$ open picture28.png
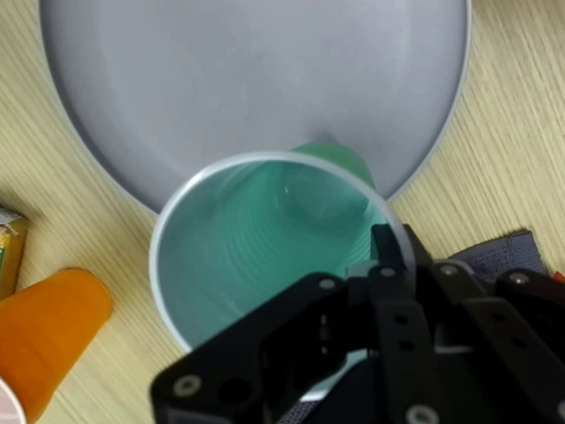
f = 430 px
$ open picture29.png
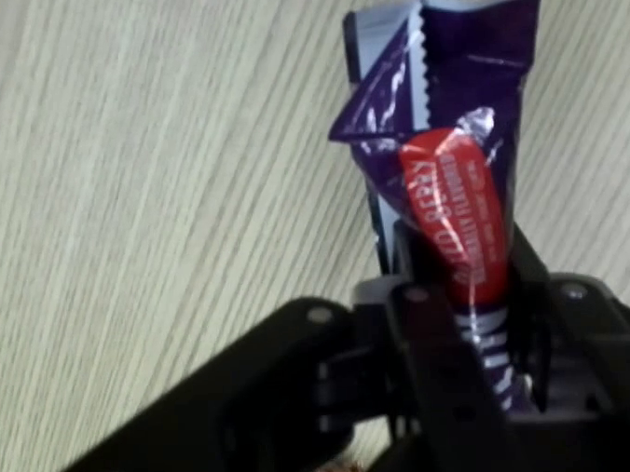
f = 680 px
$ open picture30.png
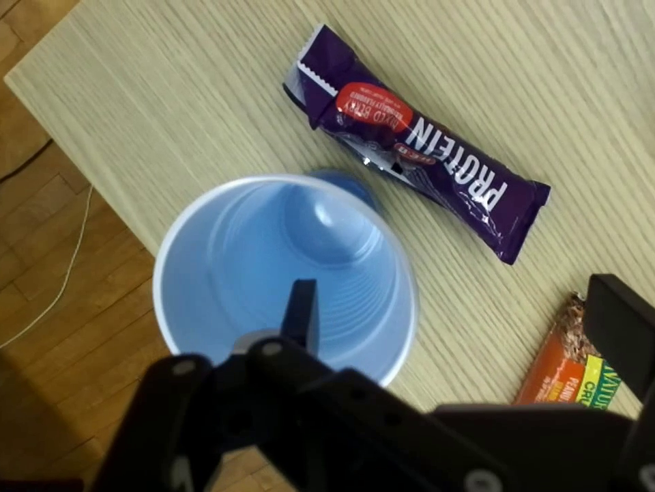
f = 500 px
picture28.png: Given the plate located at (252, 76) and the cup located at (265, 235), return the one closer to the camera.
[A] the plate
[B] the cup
[B]
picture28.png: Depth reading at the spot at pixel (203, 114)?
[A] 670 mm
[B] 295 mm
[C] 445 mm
[B]
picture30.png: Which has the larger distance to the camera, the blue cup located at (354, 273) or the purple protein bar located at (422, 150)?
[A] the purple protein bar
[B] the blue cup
[B]
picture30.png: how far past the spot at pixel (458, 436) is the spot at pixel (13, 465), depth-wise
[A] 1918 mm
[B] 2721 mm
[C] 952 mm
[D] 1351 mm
[D]
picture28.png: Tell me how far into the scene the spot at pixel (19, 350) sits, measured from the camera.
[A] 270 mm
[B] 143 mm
[A]
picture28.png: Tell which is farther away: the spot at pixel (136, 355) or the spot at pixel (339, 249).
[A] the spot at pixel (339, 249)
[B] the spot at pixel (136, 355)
[B]
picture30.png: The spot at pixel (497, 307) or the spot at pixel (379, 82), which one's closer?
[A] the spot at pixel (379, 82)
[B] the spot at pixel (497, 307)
[A]
